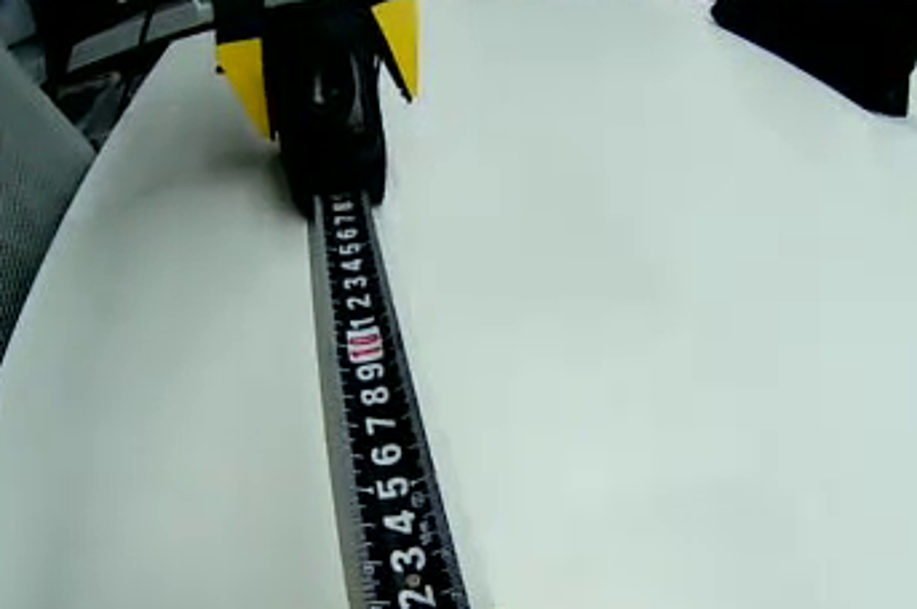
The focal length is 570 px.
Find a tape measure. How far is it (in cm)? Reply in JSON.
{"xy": [397, 532], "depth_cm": 13.3}
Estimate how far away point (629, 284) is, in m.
0.204
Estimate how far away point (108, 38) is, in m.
0.831
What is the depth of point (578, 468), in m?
0.156
